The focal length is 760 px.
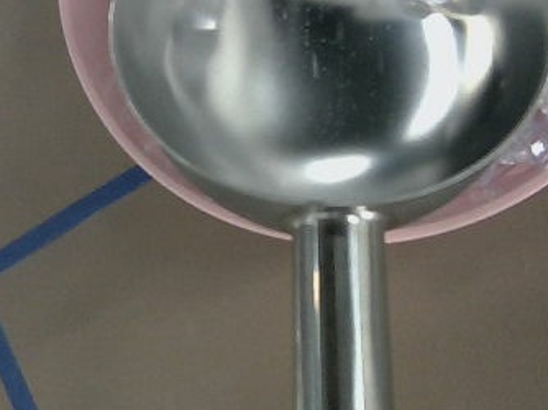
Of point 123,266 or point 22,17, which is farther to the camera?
point 22,17

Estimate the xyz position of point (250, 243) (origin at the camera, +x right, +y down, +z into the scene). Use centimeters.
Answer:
(-1.0, 1.6, 32.7)

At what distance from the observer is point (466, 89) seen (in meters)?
0.14

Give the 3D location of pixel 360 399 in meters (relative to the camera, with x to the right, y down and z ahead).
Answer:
(0.013, 0.030, 0.120)

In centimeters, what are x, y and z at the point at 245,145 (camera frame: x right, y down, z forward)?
(-0.5, -1.1, 14.1)

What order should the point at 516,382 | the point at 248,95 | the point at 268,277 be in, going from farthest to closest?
the point at 268,277 → the point at 516,382 → the point at 248,95

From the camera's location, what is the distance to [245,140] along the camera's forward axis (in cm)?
14.1

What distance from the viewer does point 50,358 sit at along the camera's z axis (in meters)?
0.34

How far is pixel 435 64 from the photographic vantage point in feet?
0.47

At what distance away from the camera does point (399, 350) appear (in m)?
0.31

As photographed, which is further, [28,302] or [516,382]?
[28,302]

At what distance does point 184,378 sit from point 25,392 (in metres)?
0.07

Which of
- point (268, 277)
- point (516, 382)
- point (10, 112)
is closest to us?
point (516, 382)

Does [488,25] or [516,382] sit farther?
[516,382]

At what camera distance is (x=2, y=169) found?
354 mm

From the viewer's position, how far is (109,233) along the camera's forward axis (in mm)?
340

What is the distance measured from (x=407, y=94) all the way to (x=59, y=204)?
24.1cm

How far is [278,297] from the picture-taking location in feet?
1.05

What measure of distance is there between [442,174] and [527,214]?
0.18 meters

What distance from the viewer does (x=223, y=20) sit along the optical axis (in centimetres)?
14.6

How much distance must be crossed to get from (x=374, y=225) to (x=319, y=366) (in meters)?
0.03

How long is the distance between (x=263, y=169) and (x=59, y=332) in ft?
0.75

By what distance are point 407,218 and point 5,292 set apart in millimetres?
256
